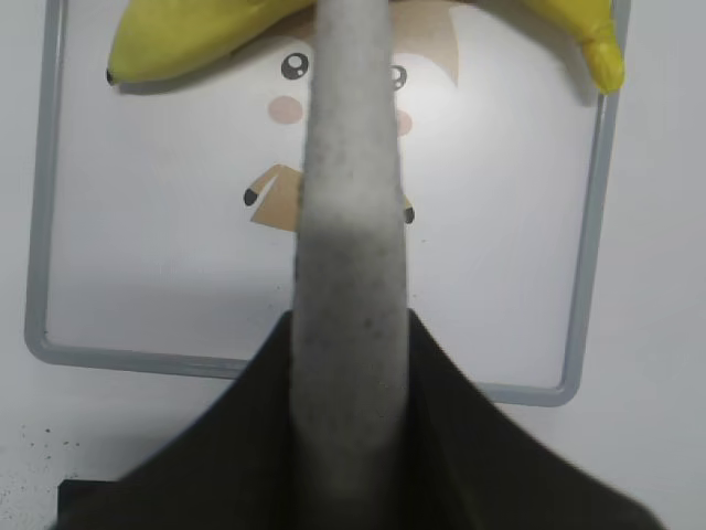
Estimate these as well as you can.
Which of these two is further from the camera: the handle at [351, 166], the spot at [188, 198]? The spot at [188, 198]
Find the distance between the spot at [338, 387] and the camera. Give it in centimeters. 8.0 centimeters
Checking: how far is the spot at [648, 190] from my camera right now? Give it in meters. 0.227 meters
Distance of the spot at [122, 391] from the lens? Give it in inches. 9.0 inches
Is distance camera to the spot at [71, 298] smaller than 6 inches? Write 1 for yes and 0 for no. 0
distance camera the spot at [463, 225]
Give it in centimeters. 22.2 centimeters
